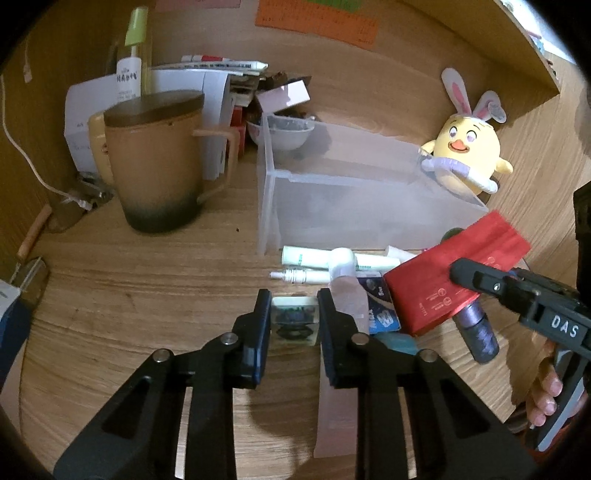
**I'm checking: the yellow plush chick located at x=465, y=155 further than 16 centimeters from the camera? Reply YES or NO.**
YES

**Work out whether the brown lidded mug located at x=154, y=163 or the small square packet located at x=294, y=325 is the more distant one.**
Of the brown lidded mug located at x=154, y=163 and the small square packet located at x=294, y=325, the one sitting further away is the brown lidded mug.

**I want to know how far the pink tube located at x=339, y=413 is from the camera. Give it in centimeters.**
The distance between the lens and the pink tube located at x=339, y=413 is 9.9 centimeters.

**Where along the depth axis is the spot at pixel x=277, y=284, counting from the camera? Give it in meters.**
In this image, the depth of the spot at pixel x=277, y=284 is roughly 0.172 meters.

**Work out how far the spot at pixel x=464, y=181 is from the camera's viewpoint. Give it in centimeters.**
The range from the camera to the spot at pixel x=464, y=181 is 32.9 centimeters.

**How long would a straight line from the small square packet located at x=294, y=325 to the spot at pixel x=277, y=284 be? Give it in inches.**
The distance from the small square packet located at x=294, y=325 to the spot at pixel x=277, y=284 is 2.4 inches.

